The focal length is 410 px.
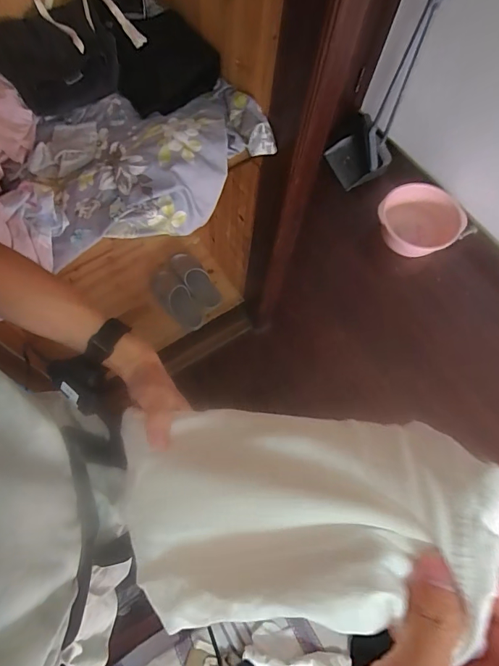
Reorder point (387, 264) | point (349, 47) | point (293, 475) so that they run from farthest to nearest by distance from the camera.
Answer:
point (387, 264) > point (349, 47) > point (293, 475)

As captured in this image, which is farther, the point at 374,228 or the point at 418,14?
the point at 374,228

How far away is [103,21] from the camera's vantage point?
87.1cm

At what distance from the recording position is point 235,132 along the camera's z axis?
848 millimetres

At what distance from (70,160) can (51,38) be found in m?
0.257

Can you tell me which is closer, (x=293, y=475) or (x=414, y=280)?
(x=293, y=475)

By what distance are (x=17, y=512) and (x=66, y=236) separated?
58.5cm

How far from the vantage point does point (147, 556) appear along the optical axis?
0.970 feet

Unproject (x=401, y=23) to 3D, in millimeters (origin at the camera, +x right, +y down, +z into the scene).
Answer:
(548, -1143, 1644)

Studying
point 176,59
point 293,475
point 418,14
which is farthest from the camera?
point 418,14

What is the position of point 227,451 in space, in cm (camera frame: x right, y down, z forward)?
(-1.8, 8.9, 30.4)

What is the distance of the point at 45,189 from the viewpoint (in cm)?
73.2

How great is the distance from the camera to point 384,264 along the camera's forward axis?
1861mm

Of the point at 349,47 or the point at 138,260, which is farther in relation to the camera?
the point at 138,260

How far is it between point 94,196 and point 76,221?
71mm

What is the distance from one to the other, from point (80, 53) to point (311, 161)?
527mm

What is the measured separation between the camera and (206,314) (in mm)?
1539

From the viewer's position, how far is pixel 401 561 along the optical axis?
0.691ft

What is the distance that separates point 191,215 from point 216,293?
68.5 centimetres

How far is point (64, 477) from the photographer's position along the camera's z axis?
41.6 centimetres

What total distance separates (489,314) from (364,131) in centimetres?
92.9

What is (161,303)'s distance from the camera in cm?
157.2

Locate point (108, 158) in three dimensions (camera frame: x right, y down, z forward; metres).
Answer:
(-0.295, -0.356, 0.825)
